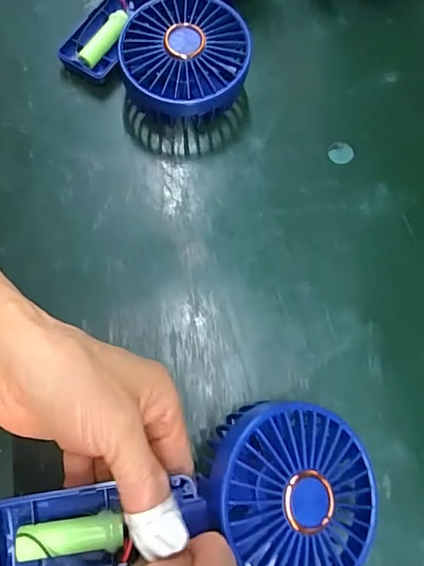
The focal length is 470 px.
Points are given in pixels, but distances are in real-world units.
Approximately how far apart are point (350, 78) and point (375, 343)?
19.7 centimetres

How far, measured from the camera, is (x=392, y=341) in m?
0.306

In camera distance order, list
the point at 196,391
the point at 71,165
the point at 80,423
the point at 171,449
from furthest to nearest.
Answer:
the point at 71,165
the point at 196,391
the point at 171,449
the point at 80,423

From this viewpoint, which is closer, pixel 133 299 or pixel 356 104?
pixel 133 299

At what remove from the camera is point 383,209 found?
1.075ft

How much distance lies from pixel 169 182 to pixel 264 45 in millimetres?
136

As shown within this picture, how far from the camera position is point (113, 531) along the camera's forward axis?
217 mm

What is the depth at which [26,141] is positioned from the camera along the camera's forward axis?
319 millimetres

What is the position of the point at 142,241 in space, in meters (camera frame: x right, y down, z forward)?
(-0.047, -0.028, 0.308)

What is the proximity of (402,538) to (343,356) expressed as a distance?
0.101 m

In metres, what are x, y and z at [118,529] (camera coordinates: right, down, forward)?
(-0.044, 0.112, 0.218)

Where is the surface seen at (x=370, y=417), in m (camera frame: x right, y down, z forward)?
(0.092, 0.079, 0.297)

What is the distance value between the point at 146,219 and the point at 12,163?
10.4 centimetres

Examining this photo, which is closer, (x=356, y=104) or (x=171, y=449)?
(x=171, y=449)

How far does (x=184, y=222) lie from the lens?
315 millimetres

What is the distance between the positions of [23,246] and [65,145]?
0.267 feet

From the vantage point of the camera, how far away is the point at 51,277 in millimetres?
294

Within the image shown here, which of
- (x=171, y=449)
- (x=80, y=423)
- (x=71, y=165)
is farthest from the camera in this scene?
(x=71, y=165)

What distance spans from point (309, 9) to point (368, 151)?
0.420 ft

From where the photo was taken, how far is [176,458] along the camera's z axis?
234 millimetres

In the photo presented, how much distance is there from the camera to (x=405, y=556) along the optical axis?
11.11 inches

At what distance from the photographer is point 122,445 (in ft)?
0.621

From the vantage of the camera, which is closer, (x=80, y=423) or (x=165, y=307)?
(x=80, y=423)
